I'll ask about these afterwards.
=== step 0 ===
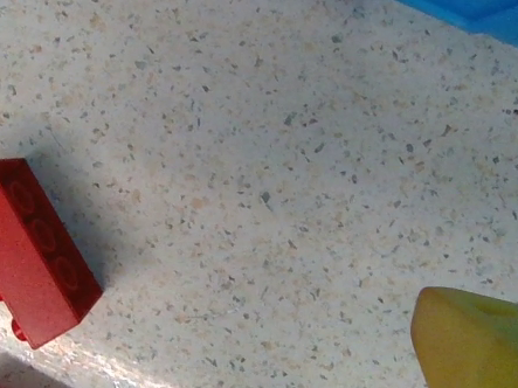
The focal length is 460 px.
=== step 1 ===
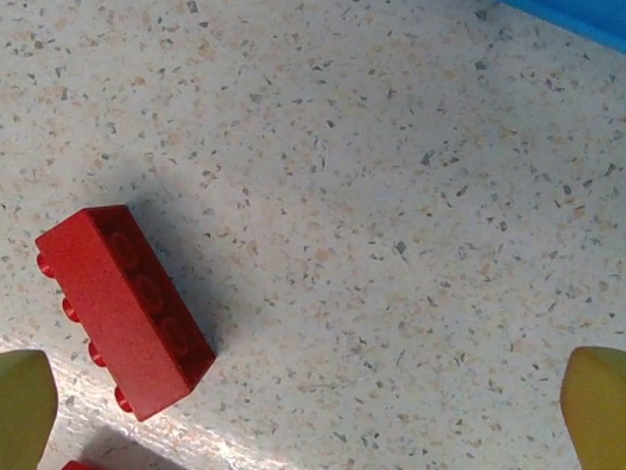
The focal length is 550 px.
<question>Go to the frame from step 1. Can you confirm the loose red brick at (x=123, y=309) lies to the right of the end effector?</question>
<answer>No</answer>
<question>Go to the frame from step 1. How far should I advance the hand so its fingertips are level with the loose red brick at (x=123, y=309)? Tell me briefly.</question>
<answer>2.3in in the pointing direction.</answer>
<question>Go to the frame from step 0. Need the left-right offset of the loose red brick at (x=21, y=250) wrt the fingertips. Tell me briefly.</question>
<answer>Just about 2.3in to the left.</answer>
